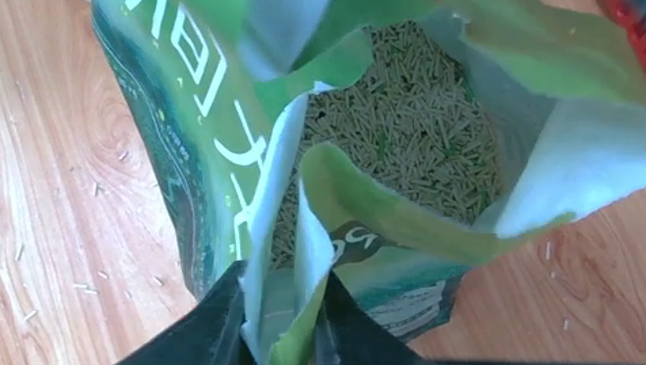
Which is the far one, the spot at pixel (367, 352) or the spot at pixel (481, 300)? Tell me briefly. I'd go with the spot at pixel (481, 300).
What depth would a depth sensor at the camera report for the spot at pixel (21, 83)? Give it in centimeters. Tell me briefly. It's about 35.0 centimeters away.
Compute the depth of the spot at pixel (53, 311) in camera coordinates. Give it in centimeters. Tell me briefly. 31.9 centimeters.
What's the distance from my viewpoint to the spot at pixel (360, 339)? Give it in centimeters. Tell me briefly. It's roughly 9.4 centimeters from the lens.
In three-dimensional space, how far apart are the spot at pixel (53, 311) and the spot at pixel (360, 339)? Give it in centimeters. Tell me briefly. Just about 28.0 centimeters.
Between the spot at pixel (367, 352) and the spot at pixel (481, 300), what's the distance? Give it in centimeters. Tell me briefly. Just about 23.9 centimeters.
